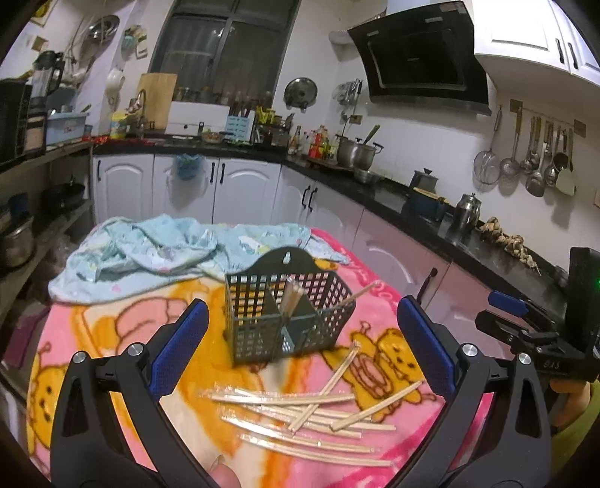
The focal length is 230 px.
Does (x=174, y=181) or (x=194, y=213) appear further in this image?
(x=194, y=213)

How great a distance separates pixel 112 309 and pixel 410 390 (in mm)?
529

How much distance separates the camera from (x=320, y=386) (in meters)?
0.290

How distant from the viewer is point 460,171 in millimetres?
925

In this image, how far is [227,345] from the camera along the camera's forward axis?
0.322 metres

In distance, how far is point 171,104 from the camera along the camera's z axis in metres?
1.394

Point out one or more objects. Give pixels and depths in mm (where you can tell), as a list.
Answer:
- crumpled light blue cloth (169,252): 441 mm
- black counter (429,226): 603 mm
- dark green mesh utensil basket (287,314)
- pink cartoon blanket (113,330): 260 mm

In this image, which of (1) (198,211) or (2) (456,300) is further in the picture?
(1) (198,211)

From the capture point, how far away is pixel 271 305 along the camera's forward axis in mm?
310

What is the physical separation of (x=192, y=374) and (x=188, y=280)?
221 mm

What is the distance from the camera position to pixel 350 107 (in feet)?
5.433

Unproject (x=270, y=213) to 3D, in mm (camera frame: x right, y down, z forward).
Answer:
(-199, -174, 1587)

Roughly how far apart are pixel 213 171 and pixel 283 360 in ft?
4.096

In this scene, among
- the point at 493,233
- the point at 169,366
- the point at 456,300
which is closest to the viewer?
the point at 169,366

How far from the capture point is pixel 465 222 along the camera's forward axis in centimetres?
72.7

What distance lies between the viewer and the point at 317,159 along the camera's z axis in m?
1.220

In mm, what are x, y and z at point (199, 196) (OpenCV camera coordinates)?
(-625, -264, 1329)

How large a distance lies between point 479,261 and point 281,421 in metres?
0.521
